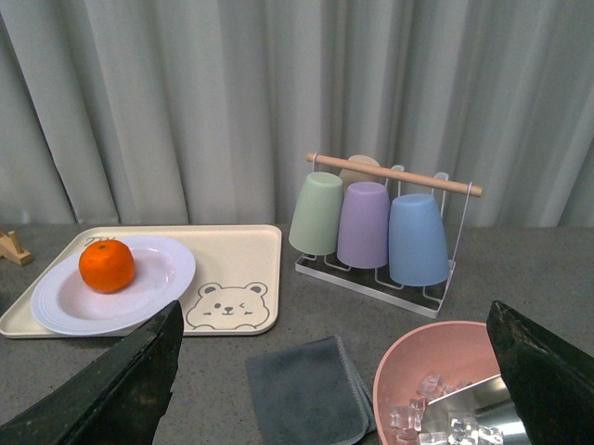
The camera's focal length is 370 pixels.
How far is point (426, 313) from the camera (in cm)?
52.3
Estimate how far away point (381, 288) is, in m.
0.562
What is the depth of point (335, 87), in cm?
64.9
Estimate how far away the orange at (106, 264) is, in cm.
55.5
